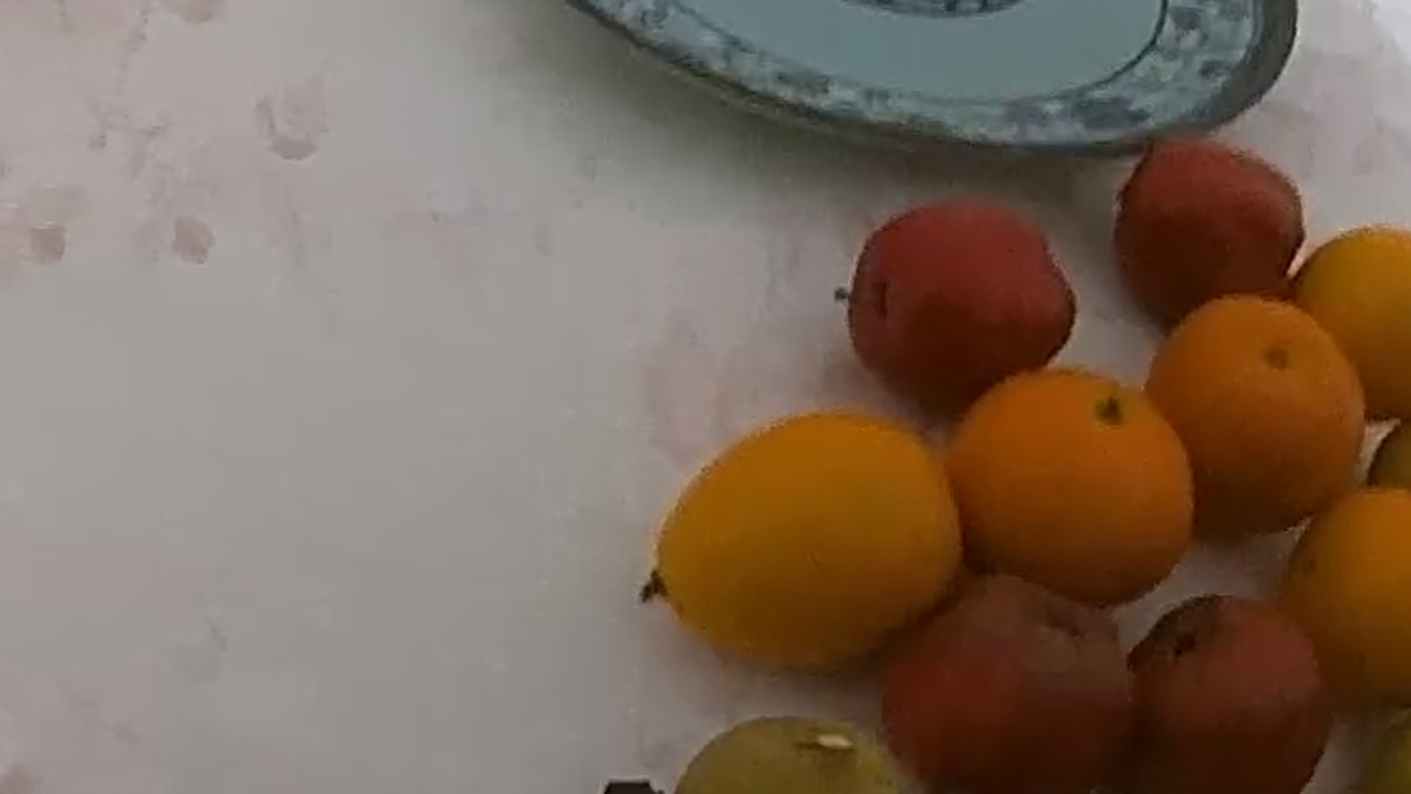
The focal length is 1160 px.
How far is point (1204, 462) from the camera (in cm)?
15.9
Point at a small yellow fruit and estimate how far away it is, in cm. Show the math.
Position in the image: (818, 534)
Endpoints: (727, 653), (905, 430)
Size in the image = sqrt((905 - 727)**2 + (653 - 430)**2) = 285 px
Physical size ~ 3.6 cm
Distance = focal length * physical size / size in the image = 1160 * 3.6 / 285 = 14.7 cm
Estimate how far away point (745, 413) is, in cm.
17.6
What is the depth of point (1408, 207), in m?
0.221
